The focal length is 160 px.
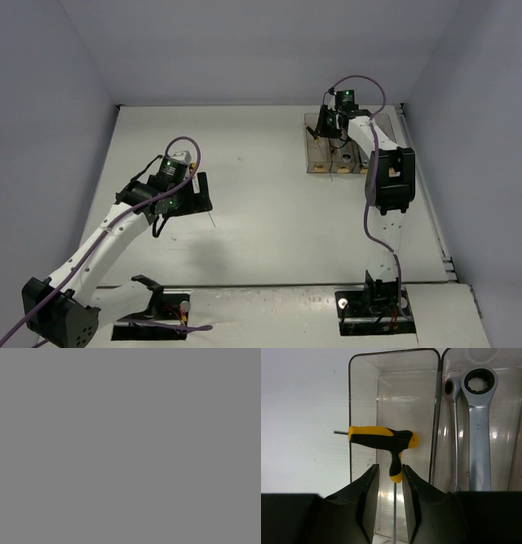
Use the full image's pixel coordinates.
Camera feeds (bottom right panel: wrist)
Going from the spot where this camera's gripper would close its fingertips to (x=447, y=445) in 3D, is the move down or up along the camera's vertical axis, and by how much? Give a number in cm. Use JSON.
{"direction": "up", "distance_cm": 2.1}

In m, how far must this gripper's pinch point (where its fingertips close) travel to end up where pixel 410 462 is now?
0.057

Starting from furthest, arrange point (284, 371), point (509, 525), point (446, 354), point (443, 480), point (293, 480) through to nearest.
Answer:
point (293, 480), point (284, 371), point (443, 480), point (446, 354), point (509, 525)

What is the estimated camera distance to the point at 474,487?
152 millimetres

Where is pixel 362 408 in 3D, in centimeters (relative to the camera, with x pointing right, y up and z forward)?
(-3.5, 4.8, 20.9)

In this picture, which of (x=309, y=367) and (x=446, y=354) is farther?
(x=309, y=367)

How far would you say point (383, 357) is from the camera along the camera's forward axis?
19.0 centimetres

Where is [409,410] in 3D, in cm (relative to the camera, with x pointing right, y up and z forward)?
(2.3, 4.1, 19.0)

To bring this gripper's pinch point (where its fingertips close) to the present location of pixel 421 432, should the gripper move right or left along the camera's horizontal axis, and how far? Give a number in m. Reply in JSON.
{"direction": "right", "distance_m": 0.037}

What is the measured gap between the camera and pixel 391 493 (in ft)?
0.706

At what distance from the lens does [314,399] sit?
9.04 inches

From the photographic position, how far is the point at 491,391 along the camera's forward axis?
0.484ft

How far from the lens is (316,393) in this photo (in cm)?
22.7

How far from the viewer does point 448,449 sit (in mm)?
184

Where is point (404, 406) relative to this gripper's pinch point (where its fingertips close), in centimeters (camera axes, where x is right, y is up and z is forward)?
(1.7, 6.6, 4.2)

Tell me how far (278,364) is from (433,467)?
0.270m

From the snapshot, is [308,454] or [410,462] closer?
[410,462]

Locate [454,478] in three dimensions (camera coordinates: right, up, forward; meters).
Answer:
(0.074, -0.038, 0.185)

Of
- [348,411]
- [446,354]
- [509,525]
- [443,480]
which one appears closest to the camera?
[509,525]

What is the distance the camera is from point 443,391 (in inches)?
6.89

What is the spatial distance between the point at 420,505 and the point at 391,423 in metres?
0.152

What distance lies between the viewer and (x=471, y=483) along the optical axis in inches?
6.07

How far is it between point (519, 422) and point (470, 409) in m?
0.054

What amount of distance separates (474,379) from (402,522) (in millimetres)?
193

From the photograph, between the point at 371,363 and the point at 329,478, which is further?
the point at 329,478

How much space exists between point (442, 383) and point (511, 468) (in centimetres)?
11.6

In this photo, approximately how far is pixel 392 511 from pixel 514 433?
6.75 inches
